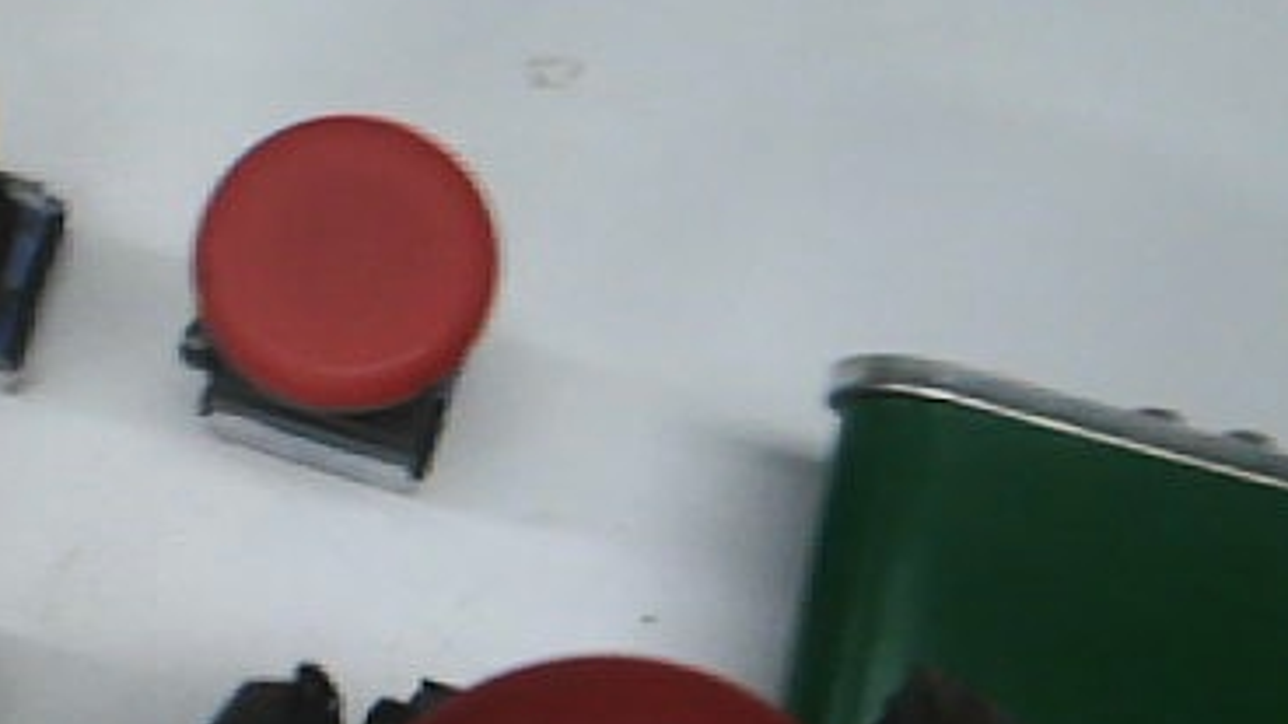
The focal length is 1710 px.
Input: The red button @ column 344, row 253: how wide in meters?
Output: 0.036 m
